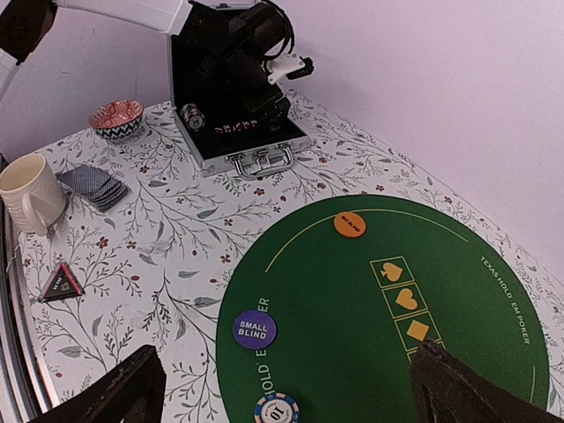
Prompt: If I tell someone standing where the camera is to look right of the purple button at x=253, y=326 to find the orange BIG BLIND button at x=349, y=224, is that correct advice?
Response: Yes.

Prompt: Subtracting the camera distance of the blue-white poker chip at x=277, y=407 from that of the orange BIG BLIND button at x=349, y=224, is the result negative or positive?
Response: Positive.

Prompt: In 'from the camera, the purple button at x=253, y=326 is on the ___ of the orange BIG BLIND button at x=349, y=224', which option is incorrect, left or right?
Response: Right.

Prompt: If paint floods the photo upward from the bottom, does the orange BIG BLIND button at x=349, y=224 stay clear of it longer than the purple button at x=253, y=326?
Response: Yes.

